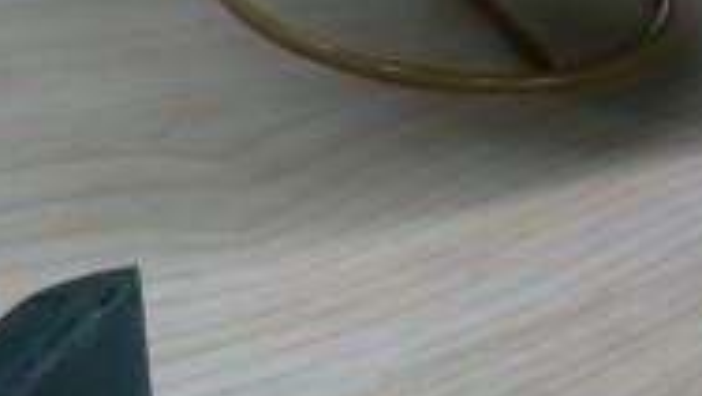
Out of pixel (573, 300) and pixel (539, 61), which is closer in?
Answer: pixel (573, 300)
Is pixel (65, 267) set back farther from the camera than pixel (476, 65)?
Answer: no
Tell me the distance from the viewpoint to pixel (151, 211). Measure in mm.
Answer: 183 millimetres
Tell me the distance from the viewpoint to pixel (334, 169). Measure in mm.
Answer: 198 millimetres
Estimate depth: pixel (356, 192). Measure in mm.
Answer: 192 millimetres
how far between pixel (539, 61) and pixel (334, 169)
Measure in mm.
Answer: 82 millimetres
